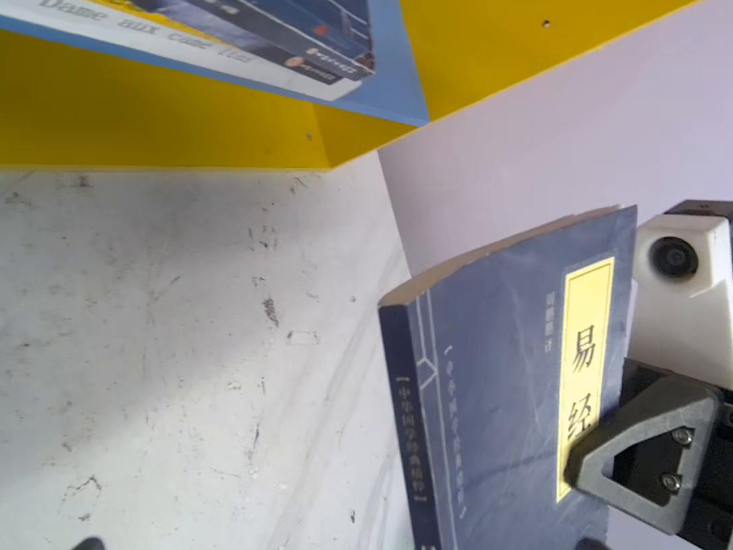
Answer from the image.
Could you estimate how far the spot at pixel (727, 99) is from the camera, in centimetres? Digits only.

59.3

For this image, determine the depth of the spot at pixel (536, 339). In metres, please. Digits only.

0.155

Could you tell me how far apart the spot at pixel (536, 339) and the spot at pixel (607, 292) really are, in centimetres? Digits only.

4.6

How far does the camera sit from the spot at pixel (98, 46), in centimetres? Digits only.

17.7

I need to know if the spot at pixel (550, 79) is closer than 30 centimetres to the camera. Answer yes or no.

no

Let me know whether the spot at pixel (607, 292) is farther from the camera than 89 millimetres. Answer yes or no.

yes

